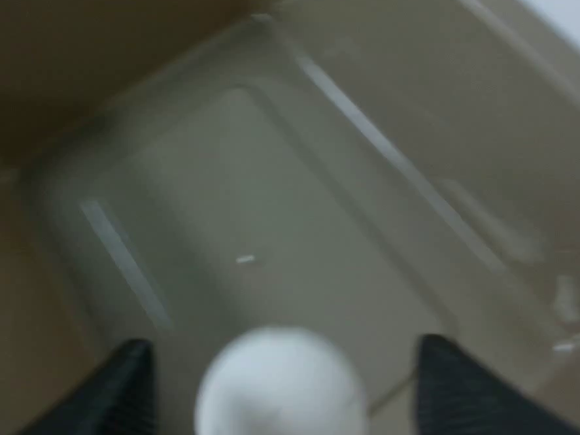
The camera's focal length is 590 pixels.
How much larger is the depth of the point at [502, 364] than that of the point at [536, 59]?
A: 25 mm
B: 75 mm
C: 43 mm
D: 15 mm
C

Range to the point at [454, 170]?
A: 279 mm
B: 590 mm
A

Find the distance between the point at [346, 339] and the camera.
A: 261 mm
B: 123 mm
A

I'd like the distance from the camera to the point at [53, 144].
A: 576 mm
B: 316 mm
B

